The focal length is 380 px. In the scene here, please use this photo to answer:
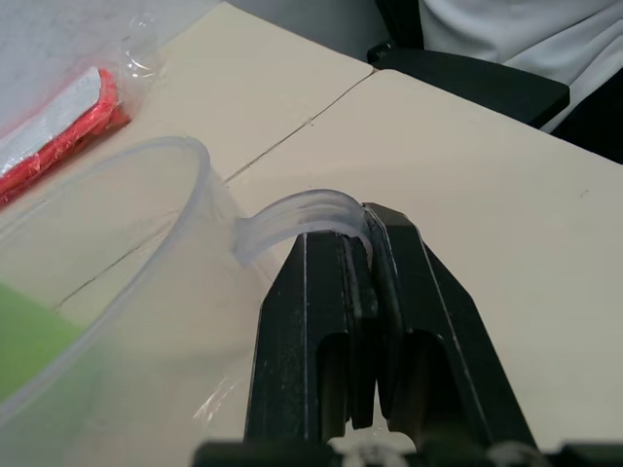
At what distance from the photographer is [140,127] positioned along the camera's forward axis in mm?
421

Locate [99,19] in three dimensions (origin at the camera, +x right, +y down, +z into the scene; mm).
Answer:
(-288, -284, 517)

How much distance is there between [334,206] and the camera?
0.276 ft

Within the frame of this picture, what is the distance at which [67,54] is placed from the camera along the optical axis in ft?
1.713

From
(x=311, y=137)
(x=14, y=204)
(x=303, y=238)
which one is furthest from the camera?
(x=14, y=204)

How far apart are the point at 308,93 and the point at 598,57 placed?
13.66 inches

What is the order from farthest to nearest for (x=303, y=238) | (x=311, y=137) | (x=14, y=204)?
1. (x=14, y=204)
2. (x=311, y=137)
3. (x=303, y=238)

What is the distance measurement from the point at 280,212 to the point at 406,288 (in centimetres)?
3.7

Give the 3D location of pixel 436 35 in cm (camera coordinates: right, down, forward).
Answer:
(18.2, -27.9, 54.9)

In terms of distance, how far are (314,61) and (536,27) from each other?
288mm

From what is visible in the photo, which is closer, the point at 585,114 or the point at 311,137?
the point at 311,137

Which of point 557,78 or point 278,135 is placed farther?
point 557,78

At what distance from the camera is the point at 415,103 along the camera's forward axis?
255 millimetres

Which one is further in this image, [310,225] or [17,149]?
[17,149]

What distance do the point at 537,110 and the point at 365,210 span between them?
35.3cm

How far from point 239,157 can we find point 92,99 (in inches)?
10.36

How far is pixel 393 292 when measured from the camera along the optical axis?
0.062 m

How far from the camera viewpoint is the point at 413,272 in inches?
2.54

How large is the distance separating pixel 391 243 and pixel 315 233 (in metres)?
0.015

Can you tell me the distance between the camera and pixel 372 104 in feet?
0.900

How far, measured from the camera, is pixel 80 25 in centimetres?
51.3

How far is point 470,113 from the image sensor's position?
0.225 meters

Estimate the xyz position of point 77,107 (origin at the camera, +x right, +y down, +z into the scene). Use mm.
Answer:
(-280, -145, 455)
